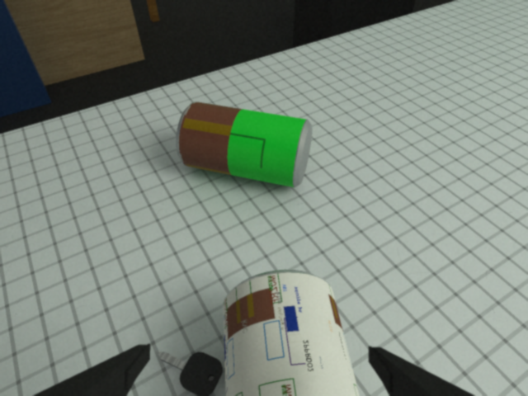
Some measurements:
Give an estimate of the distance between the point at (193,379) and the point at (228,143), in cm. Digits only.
19.6
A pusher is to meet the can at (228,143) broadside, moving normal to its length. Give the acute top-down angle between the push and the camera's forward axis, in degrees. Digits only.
16
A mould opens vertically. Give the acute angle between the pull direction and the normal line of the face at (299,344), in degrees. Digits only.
7
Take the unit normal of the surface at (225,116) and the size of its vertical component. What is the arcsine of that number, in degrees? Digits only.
82
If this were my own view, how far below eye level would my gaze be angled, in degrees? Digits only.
47
